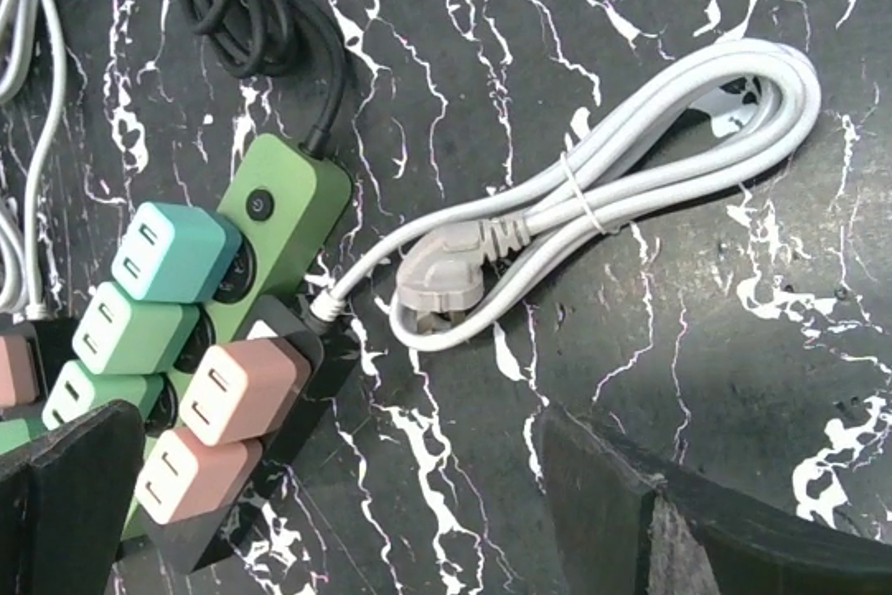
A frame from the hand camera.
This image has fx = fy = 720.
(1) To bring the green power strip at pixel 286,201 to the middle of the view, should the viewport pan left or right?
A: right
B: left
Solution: B
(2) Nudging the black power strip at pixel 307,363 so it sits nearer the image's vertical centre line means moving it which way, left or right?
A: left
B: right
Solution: B
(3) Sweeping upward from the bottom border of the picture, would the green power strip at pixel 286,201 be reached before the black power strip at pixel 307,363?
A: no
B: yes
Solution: A
